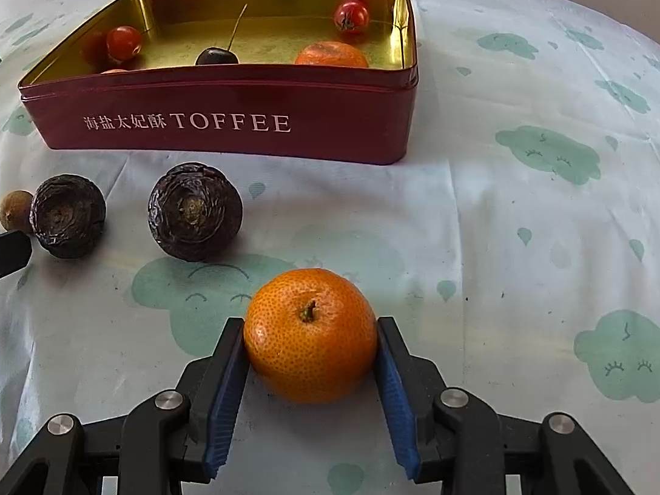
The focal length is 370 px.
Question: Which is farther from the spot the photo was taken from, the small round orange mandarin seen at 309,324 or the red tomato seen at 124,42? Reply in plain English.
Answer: Ranking the small round orange mandarin seen at 309,324 and the red tomato seen at 124,42 by depth, the farther comes out as the red tomato.

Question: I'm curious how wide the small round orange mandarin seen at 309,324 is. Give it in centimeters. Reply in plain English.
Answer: The width of the small round orange mandarin seen at 309,324 is 3.8 cm.

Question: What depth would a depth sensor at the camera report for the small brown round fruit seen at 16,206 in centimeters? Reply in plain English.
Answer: Along the camera's viewing axis, the small brown round fruit seen at 16,206 is 14.8 cm out.

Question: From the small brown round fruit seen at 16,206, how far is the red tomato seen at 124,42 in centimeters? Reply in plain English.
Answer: The estimated distance from the red tomato seen at 124,42 to the small brown round fruit seen at 16,206 is 16.9 cm.

